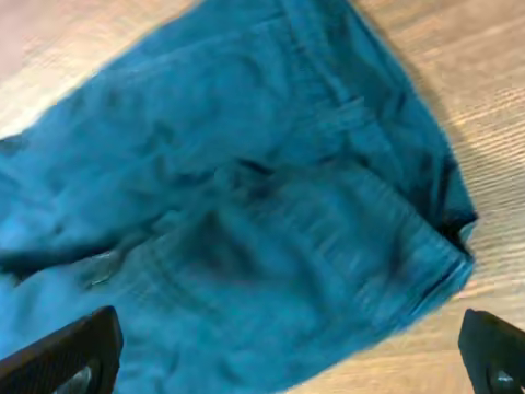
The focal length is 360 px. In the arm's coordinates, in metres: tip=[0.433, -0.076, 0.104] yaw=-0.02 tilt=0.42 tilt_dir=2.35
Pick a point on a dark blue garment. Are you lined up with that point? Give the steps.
Dark blue garment: at (228, 197)
Going straight down, the gripper lands at: (357, 234)
Gap right in the image ~ -0.082 m
Gap up in the image ~ 0.015 m
Image right, in the arm's axes = (cos(yaw), sin(yaw)) = (cos(-0.02), sin(-0.02)) = (1.000, -0.020)
Image up, in the arm's axes = (-sin(yaw), cos(yaw)) = (0.020, 1.000)
Move = gap right * image right + gap up * image up = -0.082 * (1.000, -0.020) + 0.015 * (0.020, 1.000) = (-0.082, 0.017) m
Goal = tip + move = (0.433, -0.076) + (-0.082, 0.017) = (0.351, -0.059) m
Distance to move = sqrt((-0.082)**2 + 0.017**2) = 0.084 m
Lined up (within 0.02 m)? 0.084 >= 0.02, so no
